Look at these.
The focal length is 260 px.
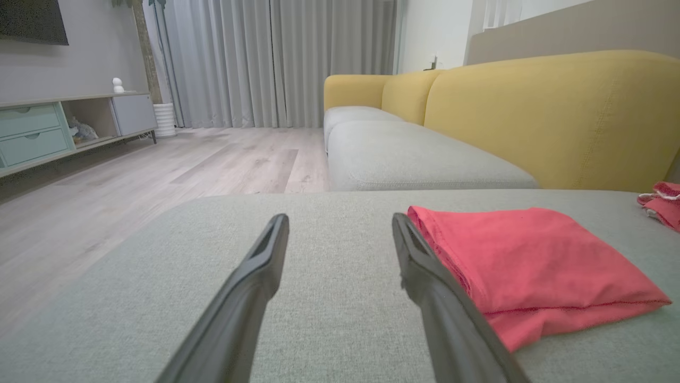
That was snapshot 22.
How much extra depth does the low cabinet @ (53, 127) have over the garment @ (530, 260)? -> by 50.2 in
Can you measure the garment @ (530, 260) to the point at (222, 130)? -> Estimated: 148.5 in.
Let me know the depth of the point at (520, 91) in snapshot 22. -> Its depth is about 32.8 in.
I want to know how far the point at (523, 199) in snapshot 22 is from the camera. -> Roughly 17.4 in.
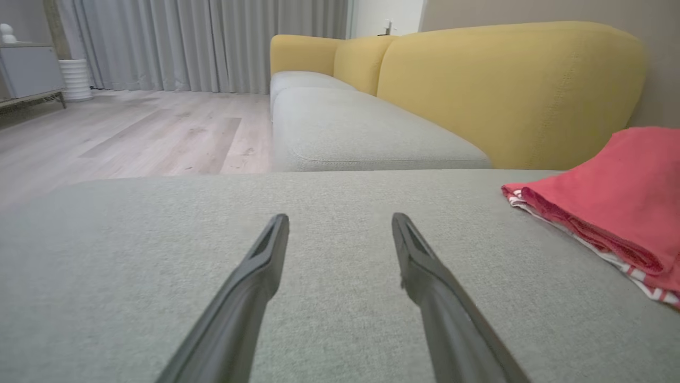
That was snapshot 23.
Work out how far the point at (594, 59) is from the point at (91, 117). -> Best guess: 110.1 in.
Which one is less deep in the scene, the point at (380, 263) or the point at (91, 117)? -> I'd say the point at (380, 263).
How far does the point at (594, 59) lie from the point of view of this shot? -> 21.1 in.
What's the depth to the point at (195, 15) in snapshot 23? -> Roughly 111.3 in.
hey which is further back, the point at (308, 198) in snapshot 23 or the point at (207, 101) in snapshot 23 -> It's the point at (207, 101) in snapshot 23.
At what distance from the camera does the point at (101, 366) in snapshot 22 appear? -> 7.3 in or so.
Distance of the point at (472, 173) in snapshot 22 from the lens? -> Roughly 27.3 in.
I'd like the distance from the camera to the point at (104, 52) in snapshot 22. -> It's 89.3 in away.
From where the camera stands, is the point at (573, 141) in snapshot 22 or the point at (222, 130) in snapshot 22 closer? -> The point at (573, 141) in snapshot 22 is nearer the lens.
